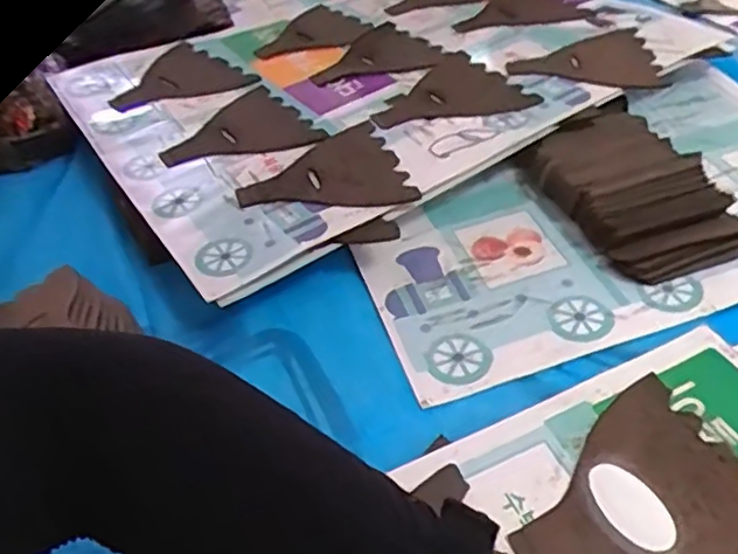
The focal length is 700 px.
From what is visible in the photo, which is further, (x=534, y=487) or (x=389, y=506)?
(x=534, y=487)

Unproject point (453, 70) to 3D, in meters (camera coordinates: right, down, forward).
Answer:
(0.077, -0.188, 0.642)

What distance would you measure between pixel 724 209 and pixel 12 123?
613 mm

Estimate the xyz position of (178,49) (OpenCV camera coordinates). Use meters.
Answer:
(-0.215, -0.256, 0.791)

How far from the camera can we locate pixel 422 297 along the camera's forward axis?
1.570ft

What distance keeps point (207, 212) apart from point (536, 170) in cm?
25.3

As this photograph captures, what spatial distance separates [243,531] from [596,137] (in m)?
0.418

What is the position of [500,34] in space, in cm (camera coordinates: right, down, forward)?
(12.9, -23.9, 69.2)

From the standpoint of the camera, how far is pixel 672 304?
453mm

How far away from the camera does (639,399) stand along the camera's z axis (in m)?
0.402

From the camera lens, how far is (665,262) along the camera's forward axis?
471 mm

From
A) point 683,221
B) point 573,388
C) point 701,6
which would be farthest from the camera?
point 701,6

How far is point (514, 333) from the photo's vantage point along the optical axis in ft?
1.484

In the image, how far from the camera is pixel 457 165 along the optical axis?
0.541 m

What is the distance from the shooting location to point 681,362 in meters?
0.414

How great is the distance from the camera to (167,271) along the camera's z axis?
51.8cm

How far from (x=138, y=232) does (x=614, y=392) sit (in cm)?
35.3

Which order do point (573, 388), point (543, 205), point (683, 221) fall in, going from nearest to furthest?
point (573, 388) → point (683, 221) → point (543, 205)

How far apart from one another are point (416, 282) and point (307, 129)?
186 millimetres

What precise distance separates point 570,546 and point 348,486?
15.5 cm

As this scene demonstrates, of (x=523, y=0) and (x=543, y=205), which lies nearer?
(x=543, y=205)

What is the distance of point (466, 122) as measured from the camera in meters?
0.572

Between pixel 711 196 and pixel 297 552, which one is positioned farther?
pixel 711 196
